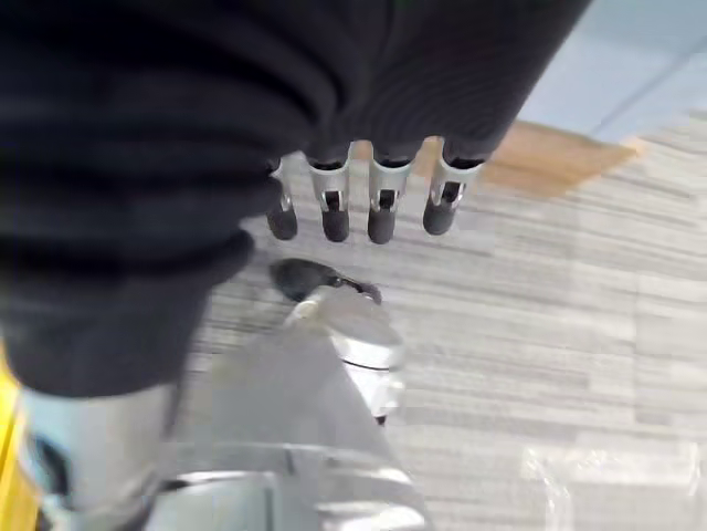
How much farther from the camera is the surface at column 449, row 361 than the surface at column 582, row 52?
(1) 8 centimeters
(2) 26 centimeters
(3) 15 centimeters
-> 2
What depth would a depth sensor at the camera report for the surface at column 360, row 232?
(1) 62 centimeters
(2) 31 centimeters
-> 1
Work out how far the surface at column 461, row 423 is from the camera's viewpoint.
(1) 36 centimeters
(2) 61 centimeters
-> 2
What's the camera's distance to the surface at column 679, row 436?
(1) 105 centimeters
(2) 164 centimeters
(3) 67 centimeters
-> 3
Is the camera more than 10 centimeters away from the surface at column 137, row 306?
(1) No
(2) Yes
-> 1
